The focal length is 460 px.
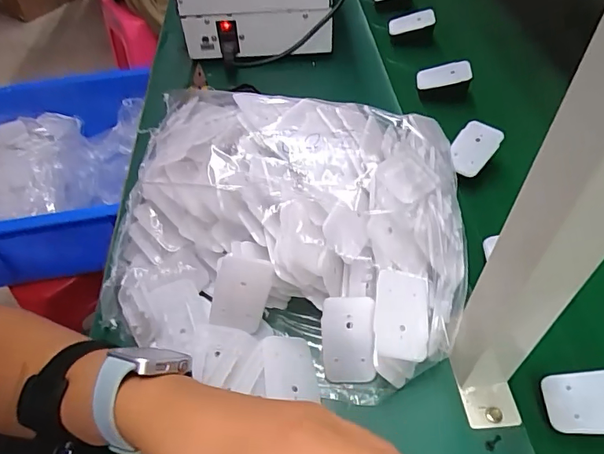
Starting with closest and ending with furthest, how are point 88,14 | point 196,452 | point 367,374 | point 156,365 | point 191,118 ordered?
point 196,452, point 156,365, point 367,374, point 191,118, point 88,14

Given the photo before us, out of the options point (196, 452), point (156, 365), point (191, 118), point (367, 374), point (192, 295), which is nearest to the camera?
point (196, 452)

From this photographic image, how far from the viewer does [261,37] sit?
2.184 ft

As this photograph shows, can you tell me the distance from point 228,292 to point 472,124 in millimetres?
336

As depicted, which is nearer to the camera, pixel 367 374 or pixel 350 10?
pixel 367 374

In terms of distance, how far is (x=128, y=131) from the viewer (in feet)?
2.69

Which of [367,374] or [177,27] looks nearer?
[367,374]

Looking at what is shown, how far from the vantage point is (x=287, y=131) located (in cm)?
41.3

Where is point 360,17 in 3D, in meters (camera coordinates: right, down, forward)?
(0.080, -0.286, 0.634)

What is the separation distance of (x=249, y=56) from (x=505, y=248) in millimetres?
523

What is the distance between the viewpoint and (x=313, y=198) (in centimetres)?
37.7

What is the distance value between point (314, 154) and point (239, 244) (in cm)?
10.3

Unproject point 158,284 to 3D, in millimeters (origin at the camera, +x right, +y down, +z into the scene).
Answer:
(-127, 50, 409)

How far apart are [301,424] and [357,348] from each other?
13.2cm

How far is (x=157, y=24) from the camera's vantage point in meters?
1.39

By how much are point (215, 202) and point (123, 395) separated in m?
0.19

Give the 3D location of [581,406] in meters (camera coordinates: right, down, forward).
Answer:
(0.203, 0.130, 0.337)

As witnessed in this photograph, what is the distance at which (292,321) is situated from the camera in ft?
1.35

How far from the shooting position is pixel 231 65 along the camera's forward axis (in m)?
0.67

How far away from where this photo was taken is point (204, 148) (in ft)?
1.38

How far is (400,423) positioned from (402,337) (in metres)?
0.06

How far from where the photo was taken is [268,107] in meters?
0.44
